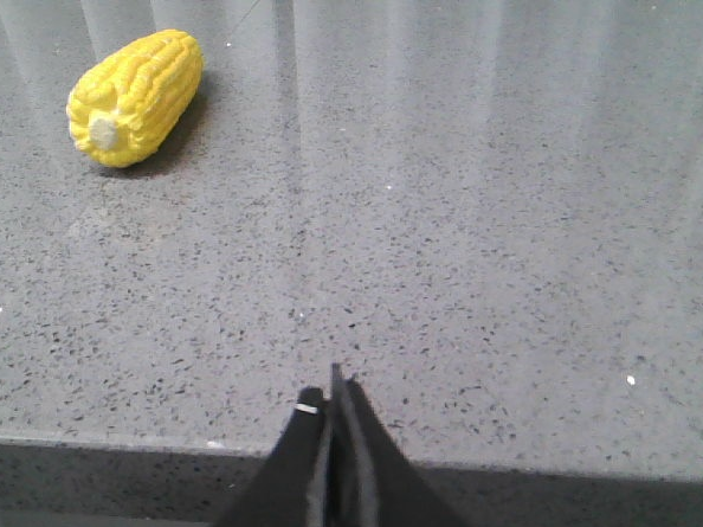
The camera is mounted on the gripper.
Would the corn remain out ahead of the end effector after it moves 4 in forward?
Yes
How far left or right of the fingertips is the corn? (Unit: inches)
4.0 left
